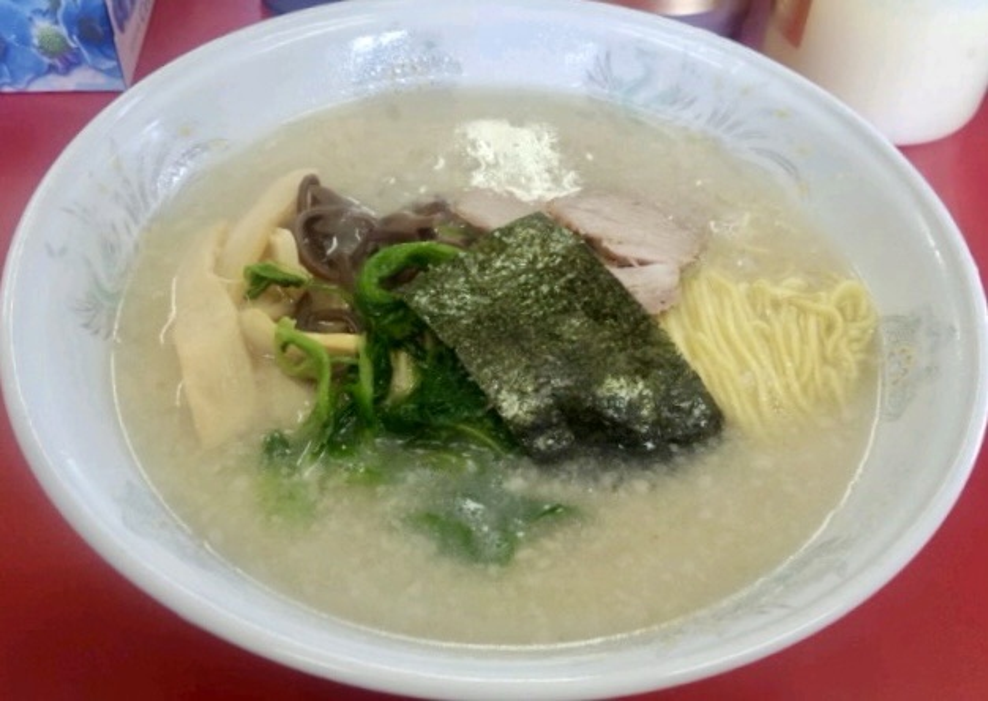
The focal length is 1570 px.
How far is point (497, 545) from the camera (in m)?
0.32
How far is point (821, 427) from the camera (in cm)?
34.4
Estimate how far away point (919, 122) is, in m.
0.44
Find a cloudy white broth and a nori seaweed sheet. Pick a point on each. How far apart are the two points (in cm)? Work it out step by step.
Cloudy white broth: pixel (613, 507), depth ~ 32.7 cm
Nori seaweed sheet: pixel (564, 346), depth ~ 33.2 cm
Offset across the image ~ 3.5 cm
Depth offset = 33.2 - 32.7 = 0.5 cm
Distance = sqrt(offset across the image**2 + depth offset**2) = sqrt(3.5**2 + 0.5**2) = 3.5 cm
